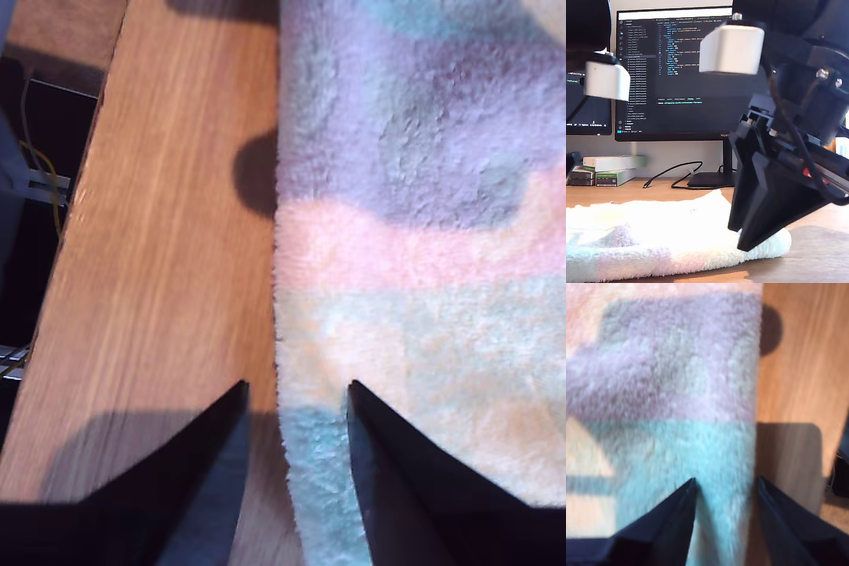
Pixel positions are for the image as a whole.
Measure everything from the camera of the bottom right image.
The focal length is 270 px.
Distance of the tea towel seen at (671, 401) from the lens (inches)?
From where the picture was taken, the tea towel seen at (671, 401) is about 5.3 inches away.
Distance of the point at (641, 483) from the lens (inches)?
From where the picture was taken, the point at (641, 483) is about 5.6 inches away.
Distance of the point at (768, 370) from the lens (inches)?
From where the picture was taken, the point at (768, 370) is about 5.3 inches away.
